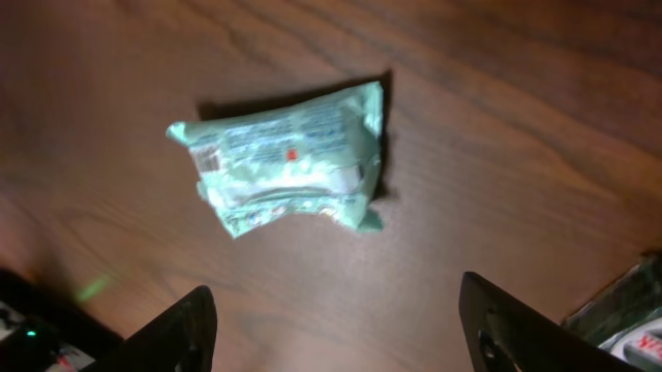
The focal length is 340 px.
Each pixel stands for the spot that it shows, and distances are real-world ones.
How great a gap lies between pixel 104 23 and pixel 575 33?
25.5cm

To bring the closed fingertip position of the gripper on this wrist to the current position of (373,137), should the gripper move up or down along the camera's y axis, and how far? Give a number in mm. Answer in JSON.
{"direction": "up", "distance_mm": 59}

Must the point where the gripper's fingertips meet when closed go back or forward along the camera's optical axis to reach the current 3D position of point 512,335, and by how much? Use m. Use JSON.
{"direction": "back", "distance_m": 0.026}

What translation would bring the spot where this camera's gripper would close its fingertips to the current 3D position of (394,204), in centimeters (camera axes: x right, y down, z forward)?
(3.8, -2.4, 9.8)

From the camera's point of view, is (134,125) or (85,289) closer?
(134,125)

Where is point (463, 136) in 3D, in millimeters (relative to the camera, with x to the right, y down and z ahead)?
(66, -23, 163)

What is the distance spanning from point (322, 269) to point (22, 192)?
32.7cm

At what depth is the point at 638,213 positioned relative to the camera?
15.0 cm

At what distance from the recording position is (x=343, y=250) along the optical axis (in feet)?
0.722

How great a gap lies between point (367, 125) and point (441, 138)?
0.037 m

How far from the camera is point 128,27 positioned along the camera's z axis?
0.205m

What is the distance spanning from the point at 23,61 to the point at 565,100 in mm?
354

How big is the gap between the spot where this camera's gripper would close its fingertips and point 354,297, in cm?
14.8

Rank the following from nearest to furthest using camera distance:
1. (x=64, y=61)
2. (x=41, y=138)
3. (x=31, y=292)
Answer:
(x=64, y=61) → (x=41, y=138) → (x=31, y=292)

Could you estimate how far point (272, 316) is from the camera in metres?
0.278

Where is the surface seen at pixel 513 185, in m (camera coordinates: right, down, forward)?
(0.091, 0.000, 0.164)

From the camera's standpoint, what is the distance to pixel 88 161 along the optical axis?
0.908 ft

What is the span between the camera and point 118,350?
62 mm

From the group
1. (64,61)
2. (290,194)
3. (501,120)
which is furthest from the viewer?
(64,61)

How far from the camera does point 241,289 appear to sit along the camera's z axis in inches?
10.91

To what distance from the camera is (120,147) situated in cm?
25.4

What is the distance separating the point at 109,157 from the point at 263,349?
211mm

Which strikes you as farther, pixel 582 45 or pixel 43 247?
pixel 43 247

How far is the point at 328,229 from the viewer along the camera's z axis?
0.217 m

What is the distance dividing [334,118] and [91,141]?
216 mm

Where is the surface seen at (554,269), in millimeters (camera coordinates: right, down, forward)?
(120, 45, 175)

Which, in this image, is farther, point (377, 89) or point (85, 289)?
point (85, 289)
